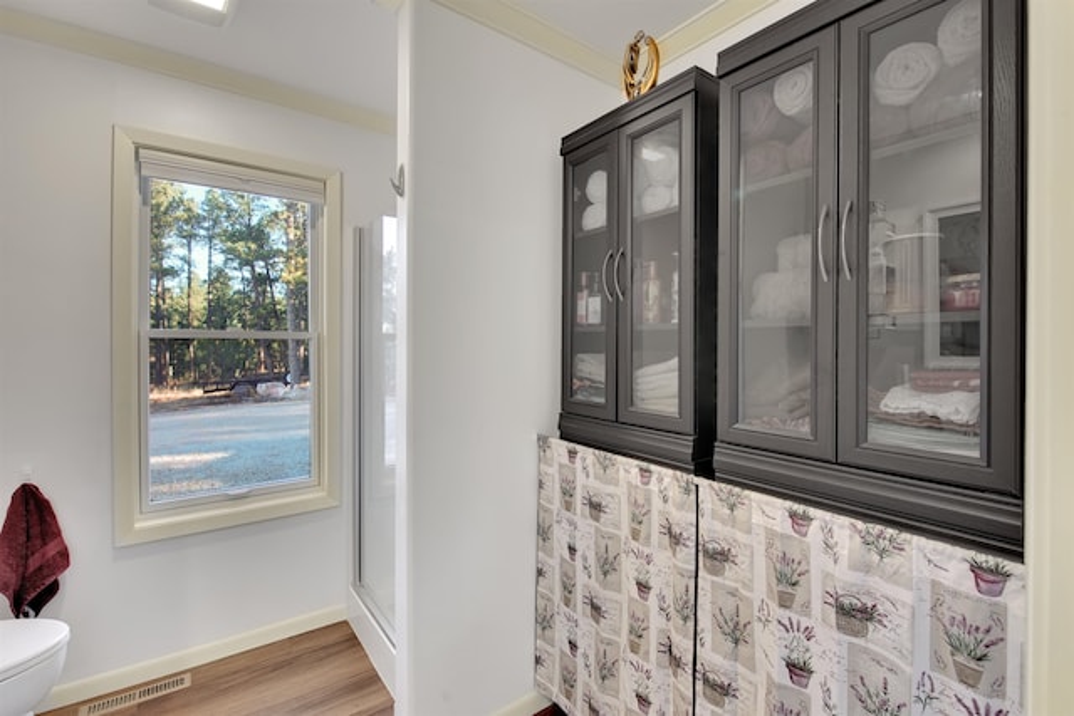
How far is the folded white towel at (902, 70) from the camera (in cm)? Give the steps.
Edge pixels: (929, 43), (881, 104)
Actual span ≈ 15.7 cm
Span in the image = √((929 - 881)² + (104 - 43)²) = 78 px
Focal length ≈ 490 px
Depth = focal length × actual span / span in the image = 490 × 15.7 / 78 = 98.6 cm
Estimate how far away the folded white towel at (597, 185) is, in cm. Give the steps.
Edge pixels: (596, 170), (596, 203)
Actual span ≈ 11.5 cm
Span in the image = 203 - 170 = 33 px
Depth = focal length × actual span / span in the image = 490 × 11.5 / 33 = 170.8 cm
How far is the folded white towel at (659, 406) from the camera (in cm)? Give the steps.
Edge pixels: (635, 406), (678, 406)
Actual span ≈ 12.9 cm
Span in the image = 678 - 635 = 43 px
Depth = focal length × actual span / span in the image = 490 × 12.9 / 43 = 147.0 cm
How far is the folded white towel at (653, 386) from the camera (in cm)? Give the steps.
Edge pixels: (635, 386), (678, 385)
Actual span ≈ 12.9 cm
Span in the image = √((678 - 635)² + (386 - 385)²) = 43 px
Depth = focal length × actual span / span in the image = 490 × 12.9 / 43 = 147.0 cm
